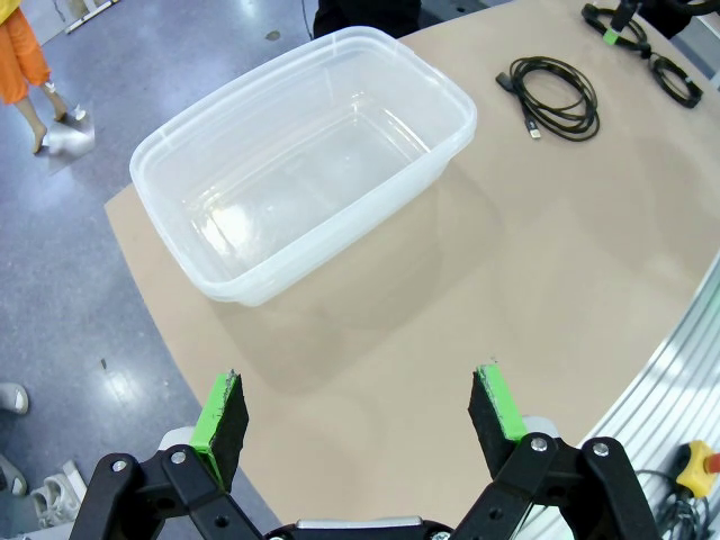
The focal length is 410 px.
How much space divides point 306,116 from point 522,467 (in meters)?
0.494

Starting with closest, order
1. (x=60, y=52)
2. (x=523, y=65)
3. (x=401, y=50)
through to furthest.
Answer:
(x=401, y=50), (x=523, y=65), (x=60, y=52)

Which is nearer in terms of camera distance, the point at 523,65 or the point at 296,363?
the point at 296,363

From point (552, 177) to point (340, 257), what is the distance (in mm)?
309

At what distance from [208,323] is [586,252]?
46.5cm

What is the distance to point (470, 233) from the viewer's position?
0.468m

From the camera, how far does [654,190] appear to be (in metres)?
0.502

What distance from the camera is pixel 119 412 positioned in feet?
4.117

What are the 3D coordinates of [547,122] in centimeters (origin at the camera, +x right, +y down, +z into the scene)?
(28.1, -23.0, 53.1)

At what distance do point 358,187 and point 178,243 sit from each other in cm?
22.3

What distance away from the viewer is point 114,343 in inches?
52.54

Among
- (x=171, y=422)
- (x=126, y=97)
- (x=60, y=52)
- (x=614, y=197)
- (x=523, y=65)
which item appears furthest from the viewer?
(x=60, y=52)

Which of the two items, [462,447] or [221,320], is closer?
[462,447]

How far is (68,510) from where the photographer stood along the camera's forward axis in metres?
1.021

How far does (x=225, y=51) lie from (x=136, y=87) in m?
0.505

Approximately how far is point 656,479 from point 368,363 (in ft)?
1.820

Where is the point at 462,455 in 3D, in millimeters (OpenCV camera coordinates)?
(108, 184, 385)

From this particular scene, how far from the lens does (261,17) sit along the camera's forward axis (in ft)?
6.229

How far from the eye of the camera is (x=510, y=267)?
45.5 cm

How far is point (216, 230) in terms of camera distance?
0.457 metres

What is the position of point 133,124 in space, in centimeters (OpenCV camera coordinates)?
(-108.1, -73.4, 165.6)

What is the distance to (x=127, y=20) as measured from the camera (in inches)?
77.58
